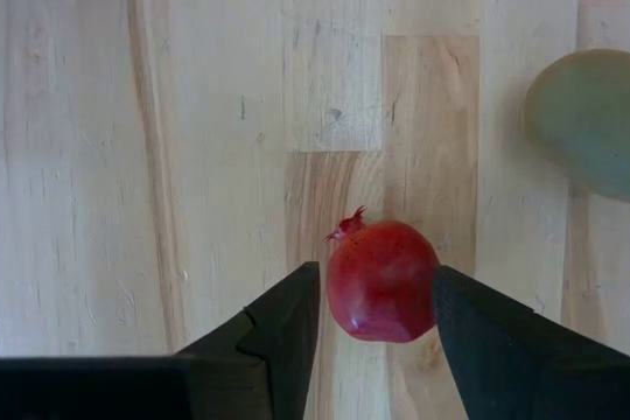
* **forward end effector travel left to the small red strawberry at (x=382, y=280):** 2 cm.
